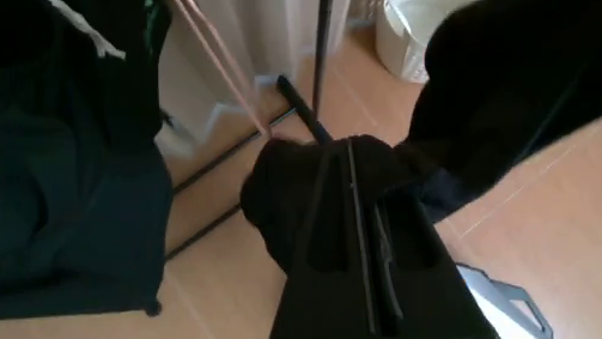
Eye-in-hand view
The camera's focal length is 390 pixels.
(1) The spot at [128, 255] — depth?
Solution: 0.61 metres.
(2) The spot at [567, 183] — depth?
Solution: 1.34 metres.
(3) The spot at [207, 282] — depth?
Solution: 1.30 metres.
